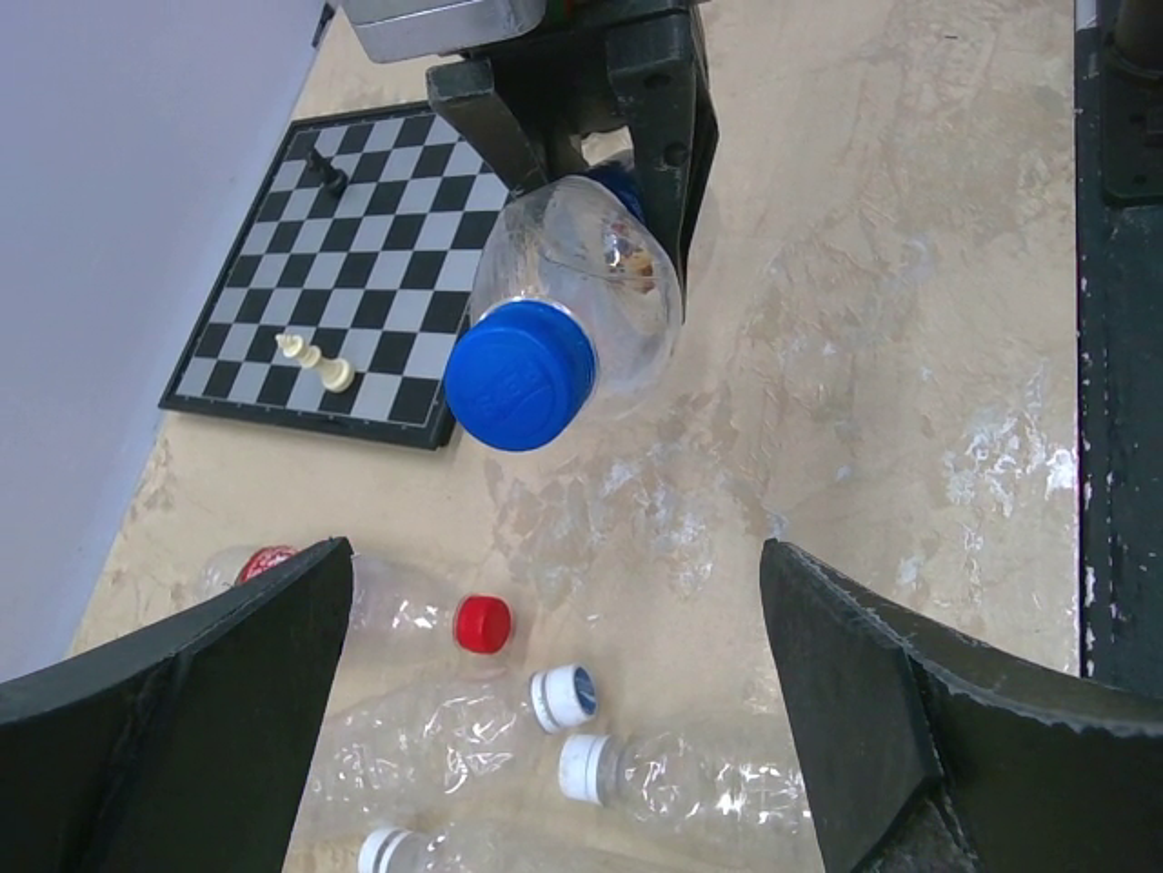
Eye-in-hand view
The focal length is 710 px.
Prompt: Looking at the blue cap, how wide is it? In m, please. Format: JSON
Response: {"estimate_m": 0.036}

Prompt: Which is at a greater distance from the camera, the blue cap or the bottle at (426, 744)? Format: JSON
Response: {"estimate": "bottle"}

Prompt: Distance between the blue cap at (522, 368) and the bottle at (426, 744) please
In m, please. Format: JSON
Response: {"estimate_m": 0.277}

